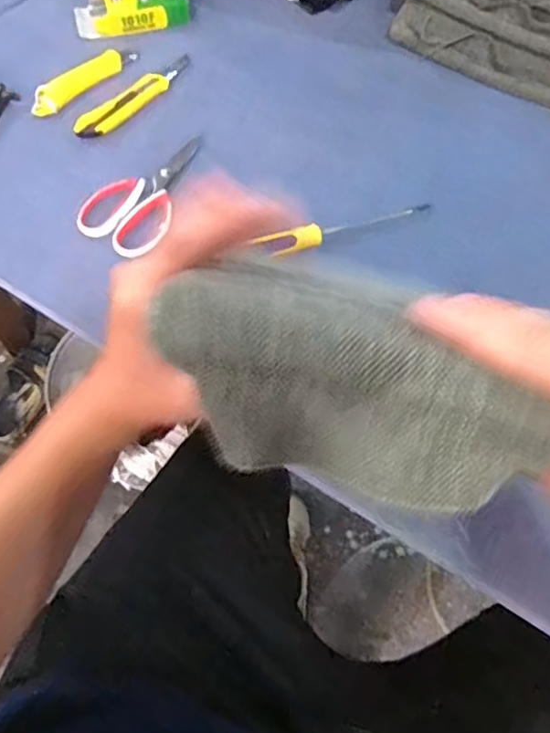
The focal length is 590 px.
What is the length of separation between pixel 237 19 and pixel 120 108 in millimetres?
251

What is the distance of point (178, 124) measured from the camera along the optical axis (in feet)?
2.446

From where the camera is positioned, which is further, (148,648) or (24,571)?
(148,648)

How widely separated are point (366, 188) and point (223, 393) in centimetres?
52.0

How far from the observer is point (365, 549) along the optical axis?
55.8cm

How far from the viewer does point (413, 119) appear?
0.744 meters

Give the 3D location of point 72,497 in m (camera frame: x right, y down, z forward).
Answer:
(-0.126, 0.081, 0.373)

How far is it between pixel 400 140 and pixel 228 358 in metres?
0.592

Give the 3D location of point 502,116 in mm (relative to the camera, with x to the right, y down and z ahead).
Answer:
(285, -316, 737)

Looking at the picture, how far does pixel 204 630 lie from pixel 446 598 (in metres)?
0.213

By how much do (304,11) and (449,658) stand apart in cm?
84.1

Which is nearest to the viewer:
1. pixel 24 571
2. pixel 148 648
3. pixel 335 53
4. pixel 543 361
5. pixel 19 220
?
pixel 543 361

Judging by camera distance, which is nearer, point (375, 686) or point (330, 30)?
point (375, 686)

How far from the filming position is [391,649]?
53.8cm

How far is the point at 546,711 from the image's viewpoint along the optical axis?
535 mm

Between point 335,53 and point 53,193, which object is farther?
point 335,53

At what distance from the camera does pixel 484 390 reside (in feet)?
0.744

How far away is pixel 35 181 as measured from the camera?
0.726 metres

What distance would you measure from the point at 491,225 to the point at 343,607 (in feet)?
1.437

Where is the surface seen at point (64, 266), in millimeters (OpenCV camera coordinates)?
(-270, -130, 745)

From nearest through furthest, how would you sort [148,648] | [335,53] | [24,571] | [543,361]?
1. [543,361]
2. [24,571]
3. [148,648]
4. [335,53]

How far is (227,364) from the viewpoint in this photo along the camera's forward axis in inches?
9.40

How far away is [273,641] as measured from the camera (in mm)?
525
